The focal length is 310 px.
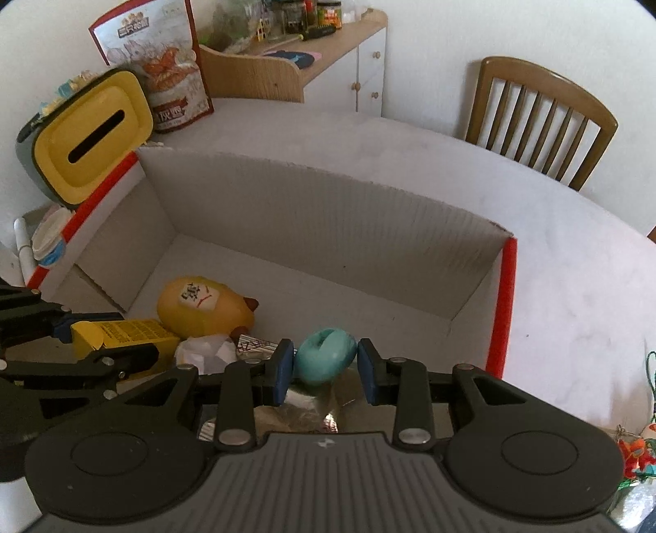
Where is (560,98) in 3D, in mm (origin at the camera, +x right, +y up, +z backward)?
(666, 496, -562)

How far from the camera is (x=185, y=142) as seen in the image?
1.273 ft

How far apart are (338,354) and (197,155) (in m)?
0.162

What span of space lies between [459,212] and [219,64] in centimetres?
48.4

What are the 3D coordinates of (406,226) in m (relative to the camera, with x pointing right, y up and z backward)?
(0.047, 0.027, -0.171)

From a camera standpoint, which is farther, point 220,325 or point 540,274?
point 540,274

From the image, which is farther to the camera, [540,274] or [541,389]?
[540,274]

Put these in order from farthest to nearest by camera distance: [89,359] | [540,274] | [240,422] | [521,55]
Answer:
[521,55]
[540,274]
[89,359]
[240,422]

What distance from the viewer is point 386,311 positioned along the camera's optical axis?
23.6 cm

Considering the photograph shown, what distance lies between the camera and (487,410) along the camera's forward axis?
0.060 m

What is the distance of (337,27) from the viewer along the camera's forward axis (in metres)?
0.605

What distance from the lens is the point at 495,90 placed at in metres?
0.672

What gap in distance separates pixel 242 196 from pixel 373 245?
98 mm

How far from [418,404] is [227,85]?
0.553 m

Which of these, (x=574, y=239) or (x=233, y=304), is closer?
(x=233, y=304)

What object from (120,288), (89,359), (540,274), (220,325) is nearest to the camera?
(89,359)

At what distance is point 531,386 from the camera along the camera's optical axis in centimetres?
19.7

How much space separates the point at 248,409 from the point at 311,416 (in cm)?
8.7

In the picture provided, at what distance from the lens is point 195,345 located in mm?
160

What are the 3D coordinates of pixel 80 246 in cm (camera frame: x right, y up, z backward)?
(-18.4, 2.1, -17.7)

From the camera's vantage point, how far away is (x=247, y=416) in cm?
6.4

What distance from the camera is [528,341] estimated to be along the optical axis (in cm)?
21.7

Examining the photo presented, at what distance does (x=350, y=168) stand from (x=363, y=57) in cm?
51.7
